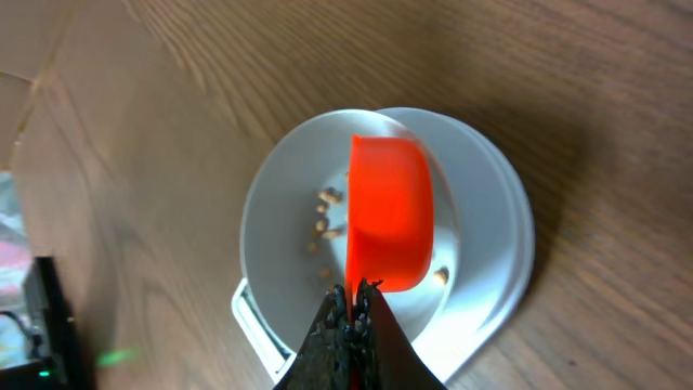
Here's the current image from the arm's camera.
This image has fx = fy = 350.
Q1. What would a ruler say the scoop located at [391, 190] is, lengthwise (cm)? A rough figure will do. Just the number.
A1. 6

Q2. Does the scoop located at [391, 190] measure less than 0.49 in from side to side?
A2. nope

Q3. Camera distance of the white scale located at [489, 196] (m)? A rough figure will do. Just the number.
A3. 0.17

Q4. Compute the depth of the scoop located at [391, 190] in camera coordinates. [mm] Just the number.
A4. 118

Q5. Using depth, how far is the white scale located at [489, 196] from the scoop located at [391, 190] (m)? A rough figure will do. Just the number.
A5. 0.08

